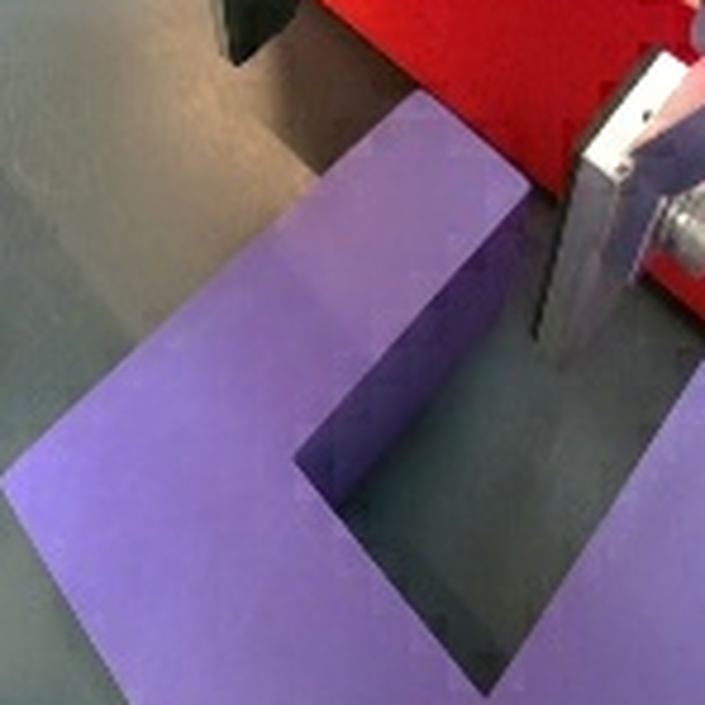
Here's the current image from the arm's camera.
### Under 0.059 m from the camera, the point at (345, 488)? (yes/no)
No.

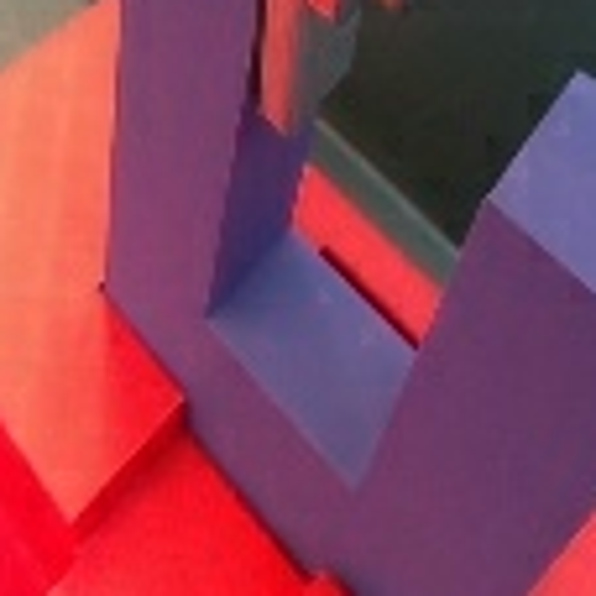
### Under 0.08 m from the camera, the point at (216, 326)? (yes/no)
No.

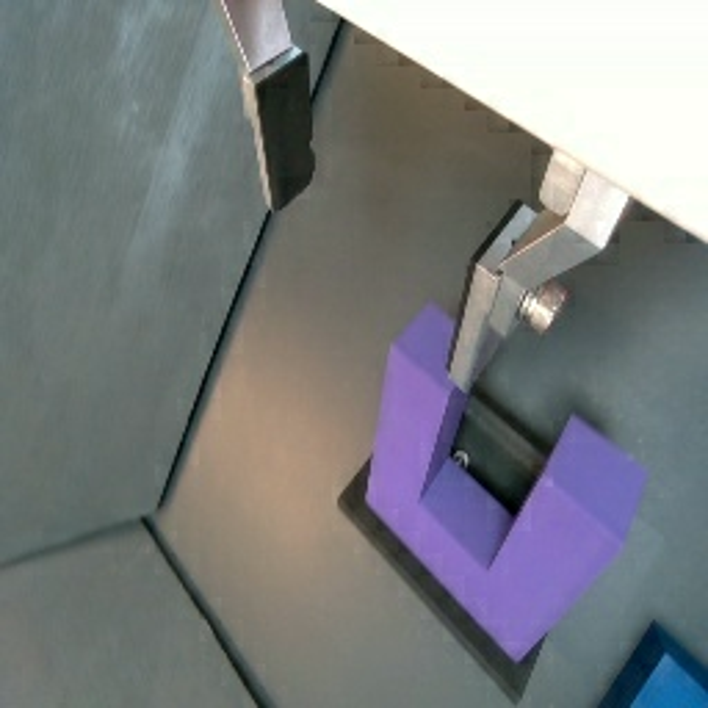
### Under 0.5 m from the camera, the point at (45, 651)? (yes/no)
Yes.

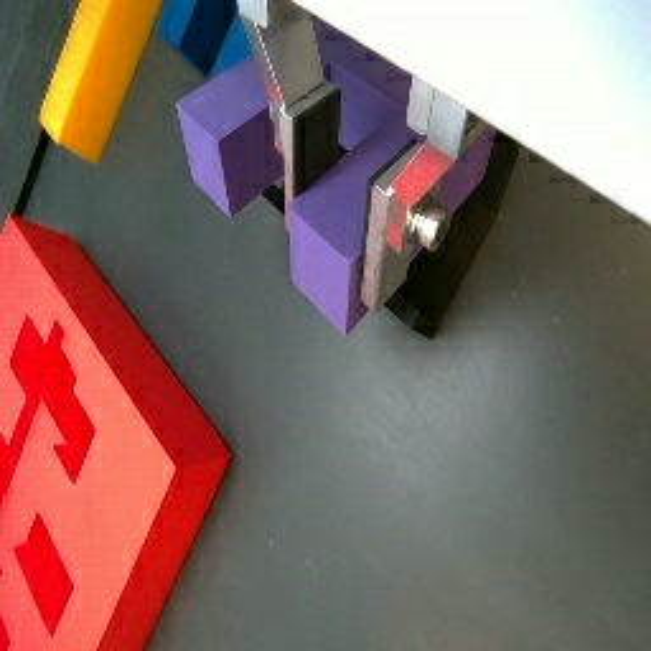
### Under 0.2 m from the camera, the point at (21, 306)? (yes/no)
No.

